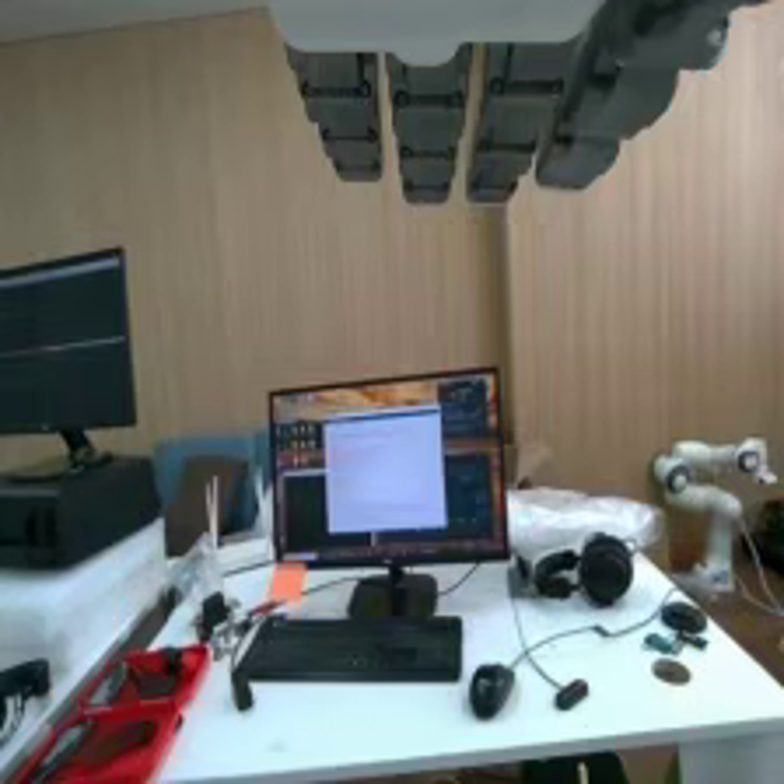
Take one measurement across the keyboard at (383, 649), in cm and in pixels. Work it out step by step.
Real size ≈ 43.2 cm
Endpoints: (250, 649), (460, 649)
Size in pixels = 460 - 250 = 210 px
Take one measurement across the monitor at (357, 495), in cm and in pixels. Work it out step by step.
Real size ≈ 52.8 cm
Endpoints: (273, 499), (500, 489)
Size in pixels = √((500 - 273)² + (499 - 489)²) = 227 px
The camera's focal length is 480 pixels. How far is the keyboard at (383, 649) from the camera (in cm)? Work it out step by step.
Depth = focal length × real size / size in pixels = 480 × 43.2 / 210 = 98.7 cm
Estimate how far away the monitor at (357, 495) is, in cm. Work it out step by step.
Depth = focal length × real size / size in pixels = 480 × 52.8 / 227 = 111.6 cm
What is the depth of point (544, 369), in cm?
262.0
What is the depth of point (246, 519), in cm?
232.4
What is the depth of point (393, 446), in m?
1.100
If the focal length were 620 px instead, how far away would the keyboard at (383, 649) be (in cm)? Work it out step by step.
Depth = focal length × real size / size in pixels = 620 × 43.2 / 210 = 127.5 cm
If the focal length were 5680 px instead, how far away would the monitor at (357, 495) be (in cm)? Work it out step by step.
Depth = focal length × real size / size in pixels = 5680 × 52.8 / 227 = 1321.2 cm
